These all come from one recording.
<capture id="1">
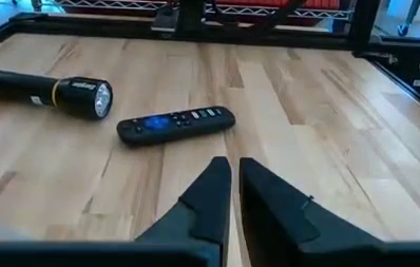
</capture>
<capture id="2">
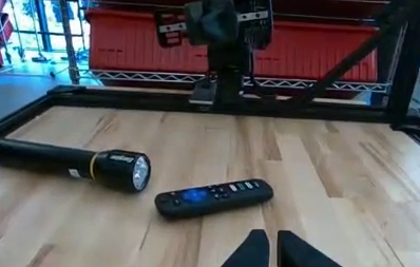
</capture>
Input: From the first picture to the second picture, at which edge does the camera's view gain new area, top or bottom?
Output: Top
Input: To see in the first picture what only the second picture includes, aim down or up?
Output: Up
